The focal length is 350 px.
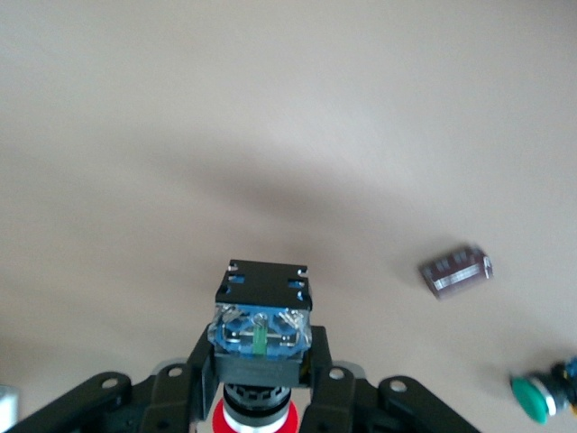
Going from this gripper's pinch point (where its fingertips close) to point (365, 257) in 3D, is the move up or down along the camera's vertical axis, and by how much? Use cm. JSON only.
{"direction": "up", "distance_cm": 2.4}

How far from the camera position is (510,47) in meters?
0.277

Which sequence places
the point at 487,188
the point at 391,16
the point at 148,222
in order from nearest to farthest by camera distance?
the point at 391,16
the point at 487,188
the point at 148,222

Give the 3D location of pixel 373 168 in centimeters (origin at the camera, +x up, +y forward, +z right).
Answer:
(4.3, 30.0, 7.1)

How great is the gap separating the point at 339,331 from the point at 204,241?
0.501 ft

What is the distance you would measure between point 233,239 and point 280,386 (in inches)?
7.76

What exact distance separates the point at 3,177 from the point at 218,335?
1.033 feet

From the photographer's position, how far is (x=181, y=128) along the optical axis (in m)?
0.303

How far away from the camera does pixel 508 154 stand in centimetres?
29.2

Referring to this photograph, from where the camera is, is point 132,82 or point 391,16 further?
point 132,82

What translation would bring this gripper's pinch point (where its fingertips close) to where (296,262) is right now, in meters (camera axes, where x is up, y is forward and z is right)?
(0.019, 0.156, 0.016)

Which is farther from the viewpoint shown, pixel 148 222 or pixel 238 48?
pixel 148 222

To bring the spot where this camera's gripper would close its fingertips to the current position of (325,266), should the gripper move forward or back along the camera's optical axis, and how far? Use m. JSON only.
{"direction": "forward", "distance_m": 0.155}

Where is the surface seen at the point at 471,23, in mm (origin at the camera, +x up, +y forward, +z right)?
(155, 275, 144)

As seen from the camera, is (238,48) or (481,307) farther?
(481,307)

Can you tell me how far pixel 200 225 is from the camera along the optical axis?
318 millimetres

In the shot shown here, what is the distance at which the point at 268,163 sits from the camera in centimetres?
30.5

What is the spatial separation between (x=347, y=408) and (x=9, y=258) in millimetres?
373

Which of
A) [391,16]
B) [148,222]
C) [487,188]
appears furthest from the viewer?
[148,222]

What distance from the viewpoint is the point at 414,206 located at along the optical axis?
0.998 ft

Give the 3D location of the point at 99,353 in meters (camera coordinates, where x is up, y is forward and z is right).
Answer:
(-0.136, 0.348, -0.193)

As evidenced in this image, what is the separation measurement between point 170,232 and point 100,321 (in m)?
0.120

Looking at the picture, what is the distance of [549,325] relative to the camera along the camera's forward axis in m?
0.317

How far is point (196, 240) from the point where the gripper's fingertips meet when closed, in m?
0.179

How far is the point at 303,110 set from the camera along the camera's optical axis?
0.295 meters

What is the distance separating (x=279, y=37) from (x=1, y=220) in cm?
30.7

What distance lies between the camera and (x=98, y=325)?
1.124 feet
